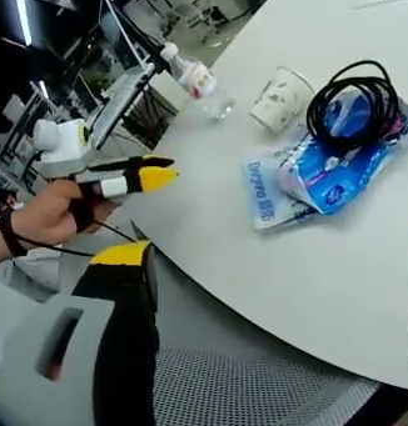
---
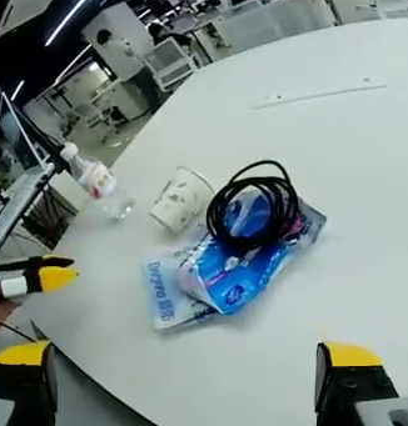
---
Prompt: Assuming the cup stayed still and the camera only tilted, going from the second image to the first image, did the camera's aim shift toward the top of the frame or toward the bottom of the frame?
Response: toward the bottom of the frame

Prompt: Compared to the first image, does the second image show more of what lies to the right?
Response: yes

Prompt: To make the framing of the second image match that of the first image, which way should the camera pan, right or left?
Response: left

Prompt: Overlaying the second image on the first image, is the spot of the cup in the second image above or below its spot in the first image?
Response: below

